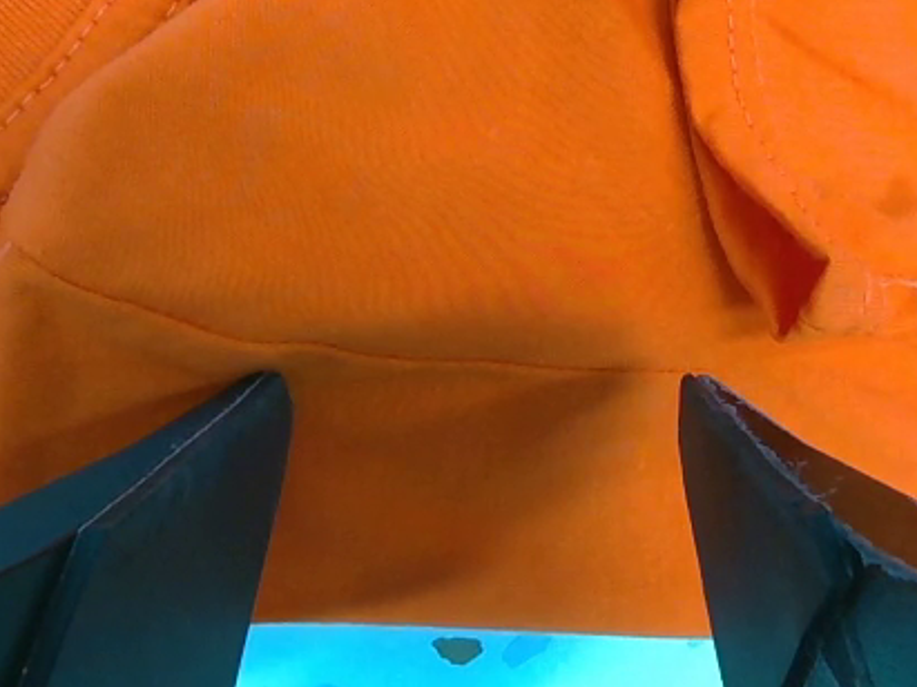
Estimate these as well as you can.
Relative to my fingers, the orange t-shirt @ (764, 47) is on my right.
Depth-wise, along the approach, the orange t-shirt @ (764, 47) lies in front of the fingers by 5.8cm.
